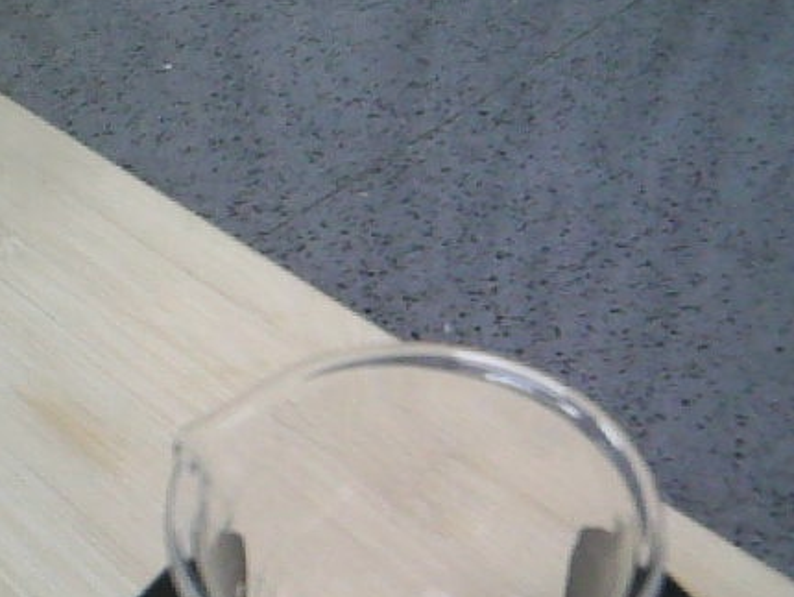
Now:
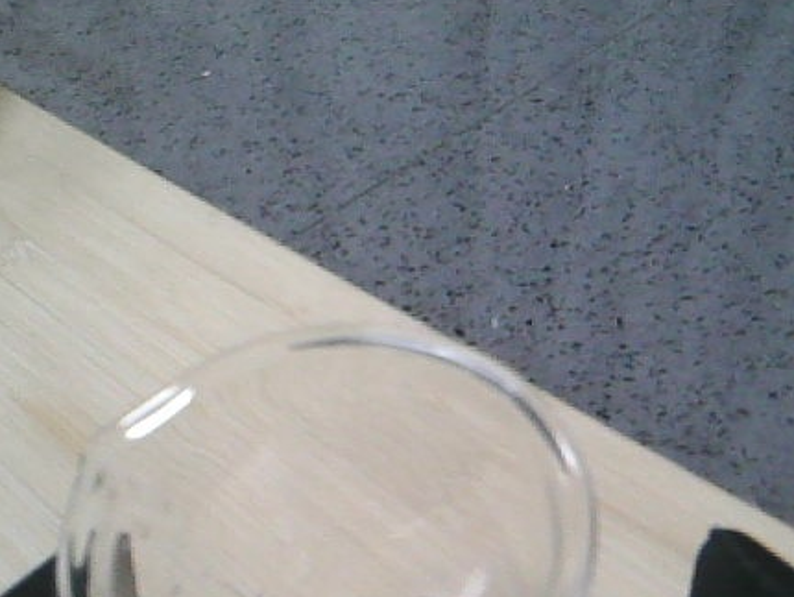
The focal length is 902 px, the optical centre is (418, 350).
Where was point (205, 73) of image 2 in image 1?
[167, 66]
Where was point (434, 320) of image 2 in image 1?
[393, 324]
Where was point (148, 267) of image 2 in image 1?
[133, 269]
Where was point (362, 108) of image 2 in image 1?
[321, 111]
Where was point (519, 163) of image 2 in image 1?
[468, 175]
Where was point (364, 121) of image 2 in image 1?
[323, 124]
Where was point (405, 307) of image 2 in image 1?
[366, 310]
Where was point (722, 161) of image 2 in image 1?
[648, 182]
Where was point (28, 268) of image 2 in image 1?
[17, 266]
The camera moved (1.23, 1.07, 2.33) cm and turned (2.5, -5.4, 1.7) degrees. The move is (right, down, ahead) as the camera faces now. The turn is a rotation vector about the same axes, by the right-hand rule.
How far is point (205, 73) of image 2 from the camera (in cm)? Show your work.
In image 1: (167, 66)
Lens distortion: small
Corrected for the turn = (167, 66) rotated by (-2.5, 5.4, -1.7) degrees = (252, 120)
Shift in x = 252 - 205 = 47 px
Pixels from centre = 252 - 418 = -166 px
Depth = (focal length * move right - pixels from centre * move ahead) / shift = (902 * 1.23 - (-166) * 2.33) / 47 = (1109.46 - (-386.78)) / 47 = 1496.24 / 47 = 31.8 cm
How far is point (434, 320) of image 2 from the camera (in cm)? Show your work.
In image 1: (393, 324)
Lens distortion: small
Corrected for the turn = (393, 324) rotated by (-2.5, 5.4, -1.7) degrees = (478, 363)
Shift in x = 478 - 434 = 44 px
Pixels from centre = 478 - 418 = 60 px
Depth = (focal length * move right - pixels from centre * move ahead) / shift = (902 * 1.23 - 60 * 2.33) / 44 = (1109.46 - 139.8) / 44 = 969.66 / 44 = 22.0 cm
